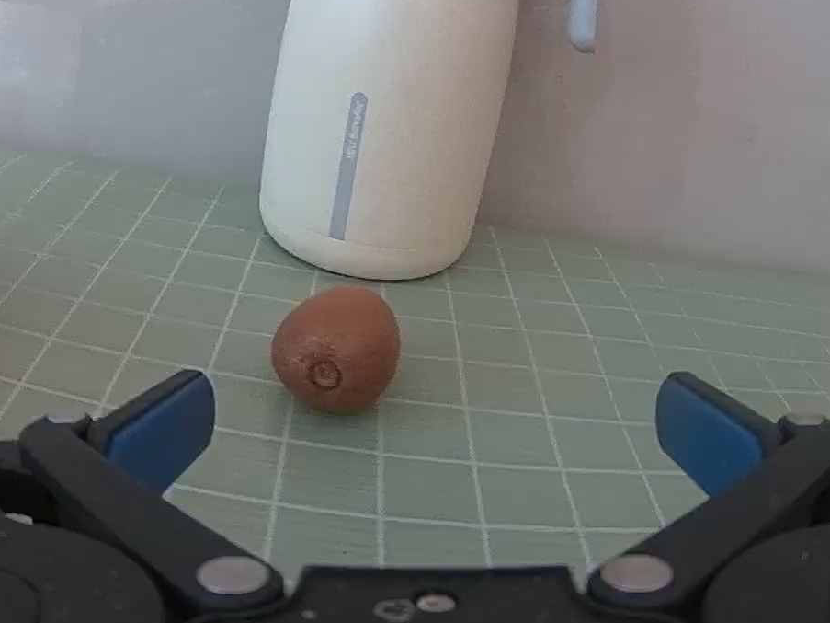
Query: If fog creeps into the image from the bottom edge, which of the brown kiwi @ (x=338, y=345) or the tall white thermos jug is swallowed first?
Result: the brown kiwi
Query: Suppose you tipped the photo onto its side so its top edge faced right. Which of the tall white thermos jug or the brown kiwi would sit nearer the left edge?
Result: the brown kiwi
